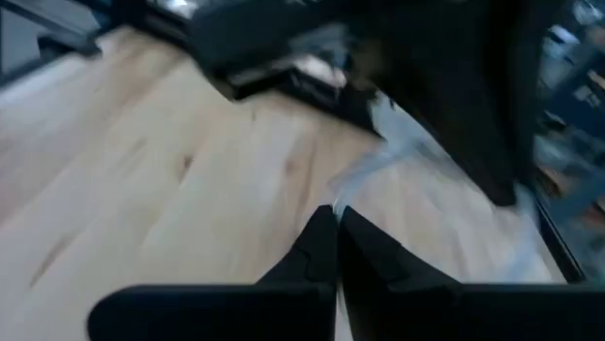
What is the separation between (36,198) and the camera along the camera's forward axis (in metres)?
0.242

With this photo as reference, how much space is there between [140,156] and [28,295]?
5.66 inches

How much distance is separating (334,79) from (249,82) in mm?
445

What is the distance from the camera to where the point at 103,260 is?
230 millimetres

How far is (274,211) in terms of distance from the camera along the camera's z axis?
32.7cm

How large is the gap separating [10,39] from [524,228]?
73.7 cm

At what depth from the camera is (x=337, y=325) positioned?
0.269m

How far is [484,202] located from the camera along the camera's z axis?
51.2cm

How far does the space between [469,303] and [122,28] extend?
0.536 meters

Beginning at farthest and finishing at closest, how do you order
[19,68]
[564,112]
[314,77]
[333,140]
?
[564,112]
[314,77]
[333,140]
[19,68]

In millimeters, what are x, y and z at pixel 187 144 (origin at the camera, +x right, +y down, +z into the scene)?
(-125, -28, 342)

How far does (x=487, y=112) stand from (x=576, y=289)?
0.085 meters

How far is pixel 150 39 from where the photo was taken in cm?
45.1

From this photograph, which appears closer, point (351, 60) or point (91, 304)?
point (351, 60)

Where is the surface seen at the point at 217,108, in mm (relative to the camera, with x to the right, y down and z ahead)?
(-109, -79, 405)

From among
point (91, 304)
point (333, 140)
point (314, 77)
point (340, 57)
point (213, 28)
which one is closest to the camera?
point (213, 28)

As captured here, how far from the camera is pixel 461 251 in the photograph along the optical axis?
1.323 ft

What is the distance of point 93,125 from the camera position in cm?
31.0

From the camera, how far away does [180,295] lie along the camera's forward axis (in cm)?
3.5

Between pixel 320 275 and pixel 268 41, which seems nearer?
pixel 320 275

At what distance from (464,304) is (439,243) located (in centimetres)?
40.1

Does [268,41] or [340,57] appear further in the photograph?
[340,57]

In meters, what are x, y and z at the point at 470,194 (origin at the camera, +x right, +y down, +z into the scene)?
(0.274, 0.038, 0.513)
